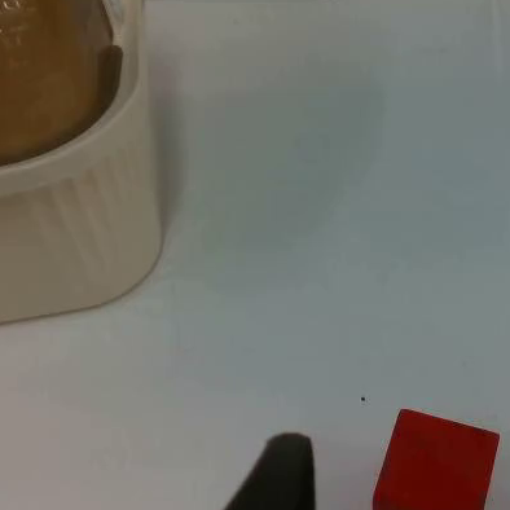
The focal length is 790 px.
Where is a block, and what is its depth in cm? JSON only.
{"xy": [436, 487], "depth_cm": 34.7}
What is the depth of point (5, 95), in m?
0.376
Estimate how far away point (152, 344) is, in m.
0.470
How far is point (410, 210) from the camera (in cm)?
54.0
